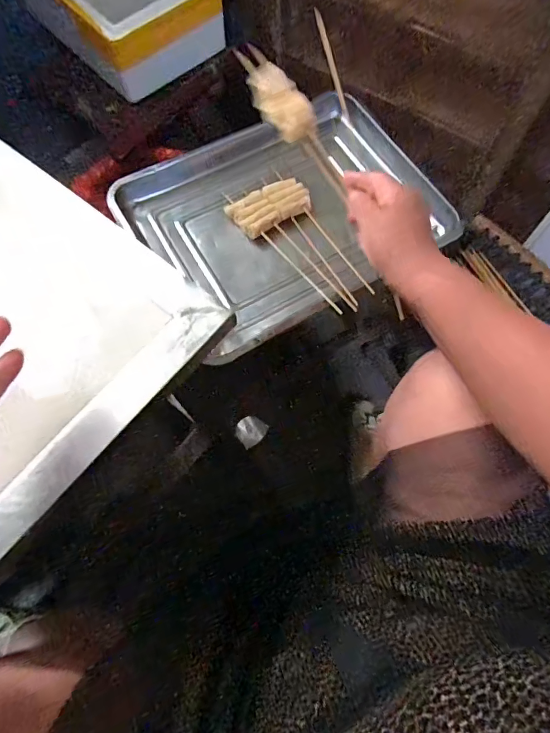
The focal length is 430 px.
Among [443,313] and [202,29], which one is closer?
[443,313]

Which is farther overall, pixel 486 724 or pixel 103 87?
pixel 103 87

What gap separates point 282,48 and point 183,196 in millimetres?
411

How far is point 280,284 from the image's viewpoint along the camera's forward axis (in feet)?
2.068

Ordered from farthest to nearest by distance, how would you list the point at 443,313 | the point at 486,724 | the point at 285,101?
the point at 285,101 > the point at 443,313 > the point at 486,724

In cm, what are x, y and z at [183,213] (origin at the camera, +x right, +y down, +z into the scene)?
(-14.2, -23.6, 67.2)

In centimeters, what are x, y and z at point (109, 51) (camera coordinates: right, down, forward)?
(-28.1, -53.6, 73.8)

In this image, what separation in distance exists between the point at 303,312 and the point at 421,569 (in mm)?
335

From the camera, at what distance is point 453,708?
0.700 ft

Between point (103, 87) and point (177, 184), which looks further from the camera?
point (103, 87)

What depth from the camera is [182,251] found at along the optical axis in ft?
2.133

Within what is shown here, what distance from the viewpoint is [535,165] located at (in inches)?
28.69

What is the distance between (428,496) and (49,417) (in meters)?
0.404

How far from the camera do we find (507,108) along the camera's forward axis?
71.1 cm

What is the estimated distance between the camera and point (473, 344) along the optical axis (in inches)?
13.27

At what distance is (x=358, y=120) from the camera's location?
68.9 cm

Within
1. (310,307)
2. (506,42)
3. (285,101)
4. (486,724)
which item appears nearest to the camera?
(486,724)

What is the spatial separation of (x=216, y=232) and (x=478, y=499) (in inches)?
19.90

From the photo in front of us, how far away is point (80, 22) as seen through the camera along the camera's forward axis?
0.701 metres

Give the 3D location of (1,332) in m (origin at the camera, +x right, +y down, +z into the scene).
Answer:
(-0.185, -0.023, 0.293)

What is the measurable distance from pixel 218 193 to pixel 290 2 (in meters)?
0.420

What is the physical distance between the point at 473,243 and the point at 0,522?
73.0 centimetres

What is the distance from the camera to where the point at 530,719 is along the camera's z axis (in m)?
0.199
